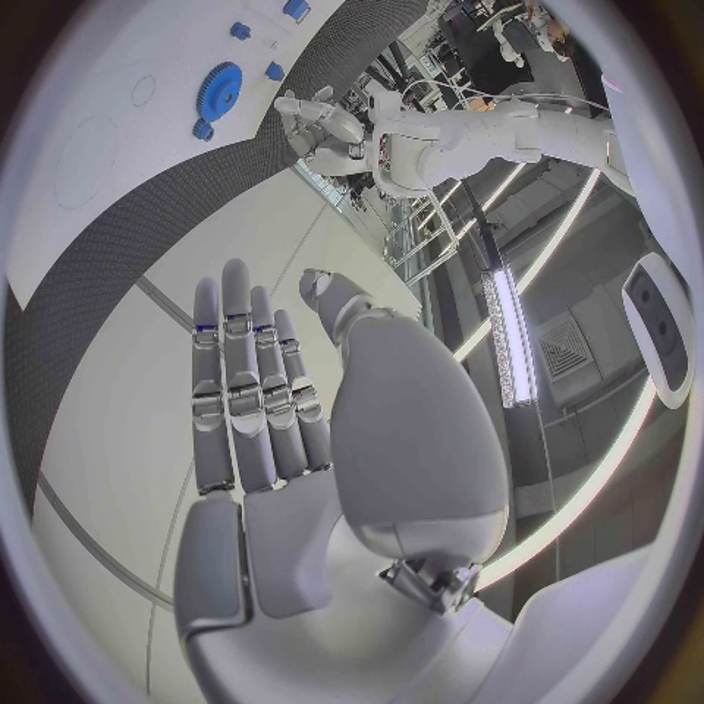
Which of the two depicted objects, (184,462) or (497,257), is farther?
(184,462)

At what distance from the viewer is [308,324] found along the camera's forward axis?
4.138ft

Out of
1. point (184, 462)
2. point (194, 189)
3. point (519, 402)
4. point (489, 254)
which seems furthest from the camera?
point (184, 462)

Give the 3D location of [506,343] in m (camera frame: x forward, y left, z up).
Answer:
(0.502, -0.503, 0.019)

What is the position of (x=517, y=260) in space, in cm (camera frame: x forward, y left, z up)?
(217.3, -253.1, 108.1)

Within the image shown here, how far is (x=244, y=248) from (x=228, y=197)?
0.78 metres

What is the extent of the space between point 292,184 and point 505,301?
50.35 inches

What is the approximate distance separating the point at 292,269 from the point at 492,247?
106.4 cm

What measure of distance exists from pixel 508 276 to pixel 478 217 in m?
0.21

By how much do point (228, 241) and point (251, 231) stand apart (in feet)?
0.48

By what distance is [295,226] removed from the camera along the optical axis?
114.4 cm

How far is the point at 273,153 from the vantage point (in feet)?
1.25

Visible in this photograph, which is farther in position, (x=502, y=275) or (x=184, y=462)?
(x=184, y=462)

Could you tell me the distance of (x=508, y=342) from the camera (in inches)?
19.66

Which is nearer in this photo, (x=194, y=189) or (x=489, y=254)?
(x=194, y=189)

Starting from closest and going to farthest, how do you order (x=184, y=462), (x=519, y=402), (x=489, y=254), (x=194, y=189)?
(x=194, y=189) → (x=519, y=402) → (x=489, y=254) → (x=184, y=462)

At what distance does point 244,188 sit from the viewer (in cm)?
38.4

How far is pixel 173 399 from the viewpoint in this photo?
2.493 feet

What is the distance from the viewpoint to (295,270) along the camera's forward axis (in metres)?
1.19

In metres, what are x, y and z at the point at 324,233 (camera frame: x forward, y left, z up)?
(1.234, 0.138, 0.628)

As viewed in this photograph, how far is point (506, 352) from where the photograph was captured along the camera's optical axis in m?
0.50

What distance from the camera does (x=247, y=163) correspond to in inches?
12.28

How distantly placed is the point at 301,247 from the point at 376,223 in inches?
98.91
